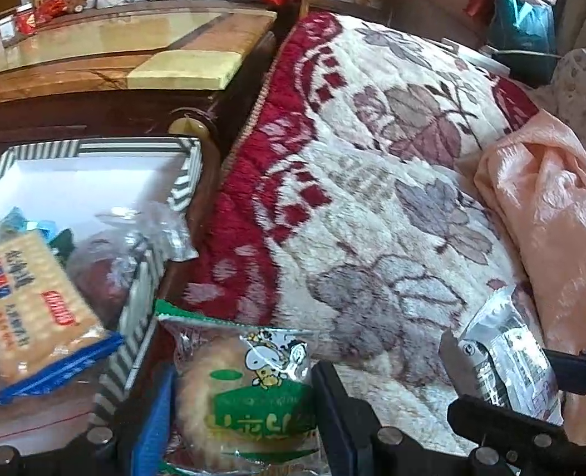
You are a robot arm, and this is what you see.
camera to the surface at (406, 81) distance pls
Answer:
Roughly 46.2 cm.
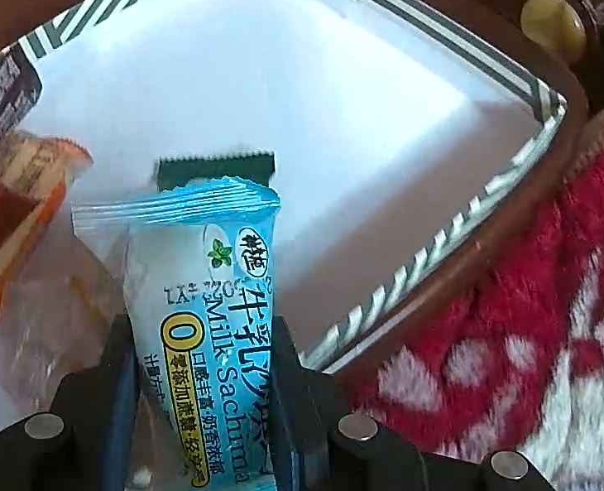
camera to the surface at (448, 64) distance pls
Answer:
Roughly 24.1 cm.
